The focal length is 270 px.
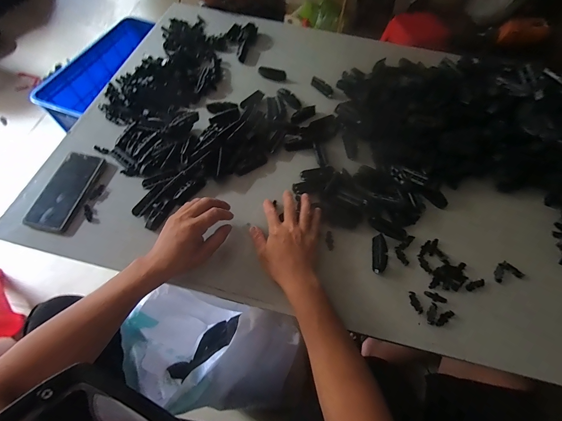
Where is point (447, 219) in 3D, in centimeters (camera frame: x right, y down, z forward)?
(32.2, 1.8, 52.6)

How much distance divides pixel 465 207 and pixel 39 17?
2413mm

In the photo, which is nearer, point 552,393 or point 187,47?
point 552,393

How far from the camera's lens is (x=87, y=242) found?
18.47 inches

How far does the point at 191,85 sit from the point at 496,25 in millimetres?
1650

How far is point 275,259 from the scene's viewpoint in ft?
1.416

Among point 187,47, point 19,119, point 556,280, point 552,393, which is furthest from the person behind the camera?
point 19,119

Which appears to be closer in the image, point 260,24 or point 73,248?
point 73,248

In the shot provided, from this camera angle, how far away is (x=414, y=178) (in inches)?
21.05

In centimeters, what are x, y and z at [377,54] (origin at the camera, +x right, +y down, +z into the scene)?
(25.1, -40.7, 70.8)

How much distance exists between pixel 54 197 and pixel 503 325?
0.806 meters

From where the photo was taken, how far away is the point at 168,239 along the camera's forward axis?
407mm

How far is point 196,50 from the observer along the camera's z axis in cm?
69.5

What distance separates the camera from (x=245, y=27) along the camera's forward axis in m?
0.748

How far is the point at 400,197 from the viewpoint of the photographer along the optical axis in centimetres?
51.8

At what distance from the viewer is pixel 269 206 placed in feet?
1.637

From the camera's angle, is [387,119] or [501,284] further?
[387,119]

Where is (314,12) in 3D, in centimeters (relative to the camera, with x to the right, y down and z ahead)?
(17.6, -105.6, 144.6)

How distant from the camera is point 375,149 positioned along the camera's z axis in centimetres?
57.0

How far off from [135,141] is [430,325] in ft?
2.098

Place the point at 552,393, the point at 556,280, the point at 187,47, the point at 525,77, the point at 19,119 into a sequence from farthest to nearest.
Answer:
the point at 19,119, the point at 187,47, the point at 525,77, the point at 556,280, the point at 552,393

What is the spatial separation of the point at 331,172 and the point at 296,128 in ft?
0.445

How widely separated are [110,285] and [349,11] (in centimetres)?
188.7
